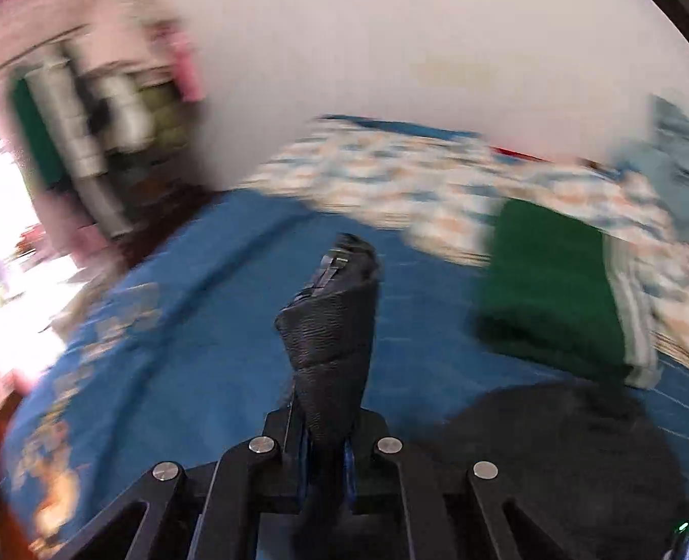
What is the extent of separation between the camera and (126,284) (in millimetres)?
479

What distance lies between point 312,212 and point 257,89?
0.862 m

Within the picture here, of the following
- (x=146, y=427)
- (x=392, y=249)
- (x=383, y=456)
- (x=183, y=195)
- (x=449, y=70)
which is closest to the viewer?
(x=383, y=456)

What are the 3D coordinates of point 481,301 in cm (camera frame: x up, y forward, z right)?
(-2.4, 34.7, 16.4)

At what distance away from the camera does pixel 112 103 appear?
78.8 cm

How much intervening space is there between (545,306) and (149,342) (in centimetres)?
52.9

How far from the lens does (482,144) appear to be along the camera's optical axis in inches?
29.03

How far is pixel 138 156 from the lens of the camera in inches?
44.02

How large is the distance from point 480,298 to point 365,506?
324 mm

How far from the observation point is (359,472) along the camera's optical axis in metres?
0.072

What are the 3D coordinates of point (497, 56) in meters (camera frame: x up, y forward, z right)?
(0.655, 0.654, 0.456)

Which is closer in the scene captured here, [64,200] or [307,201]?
[307,201]

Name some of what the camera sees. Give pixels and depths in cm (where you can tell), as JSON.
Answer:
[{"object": "folded green garment", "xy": [549, 283], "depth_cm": 32.6}, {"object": "jacket", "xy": [330, 333]}, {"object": "patterned blanket", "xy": [422, 176], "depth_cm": 65.1}]

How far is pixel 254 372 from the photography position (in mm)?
348

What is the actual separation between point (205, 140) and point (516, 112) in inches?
54.15

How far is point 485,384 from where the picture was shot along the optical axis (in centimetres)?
31.7

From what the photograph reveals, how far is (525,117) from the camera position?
735mm

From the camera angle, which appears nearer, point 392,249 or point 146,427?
point 146,427
